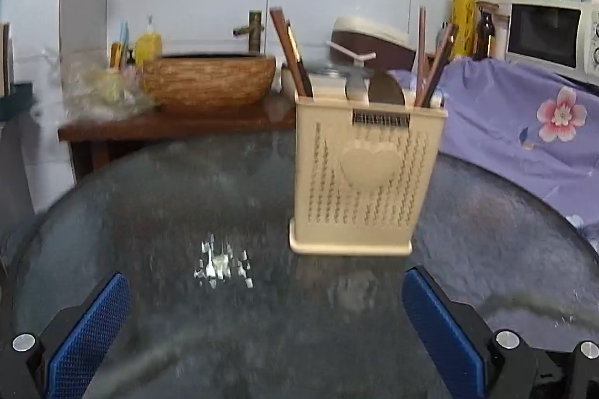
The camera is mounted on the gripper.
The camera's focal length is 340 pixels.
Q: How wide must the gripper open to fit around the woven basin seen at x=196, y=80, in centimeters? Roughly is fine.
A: 14 centimeters
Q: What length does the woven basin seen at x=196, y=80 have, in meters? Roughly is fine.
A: 0.36 meters
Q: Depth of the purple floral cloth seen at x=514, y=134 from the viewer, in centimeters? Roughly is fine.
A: 74 centimeters
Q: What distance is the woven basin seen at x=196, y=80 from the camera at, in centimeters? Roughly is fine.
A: 79 centimeters
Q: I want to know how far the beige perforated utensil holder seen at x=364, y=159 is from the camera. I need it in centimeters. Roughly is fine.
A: 29 centimeters
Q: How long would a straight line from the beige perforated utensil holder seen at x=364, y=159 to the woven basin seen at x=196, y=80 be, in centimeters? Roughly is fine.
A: 60 centimeters
